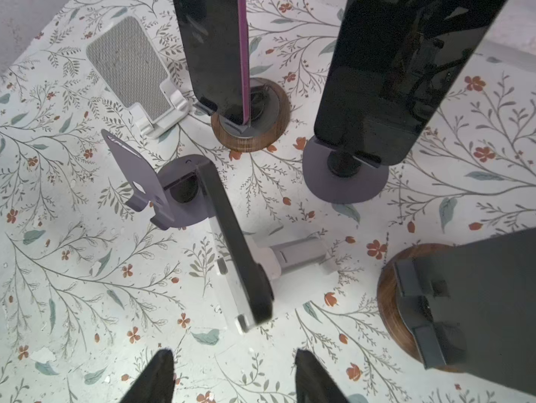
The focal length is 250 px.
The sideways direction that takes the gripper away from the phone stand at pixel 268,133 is left.
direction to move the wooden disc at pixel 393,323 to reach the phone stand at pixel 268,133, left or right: left
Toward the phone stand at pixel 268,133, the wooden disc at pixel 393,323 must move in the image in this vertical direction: up.
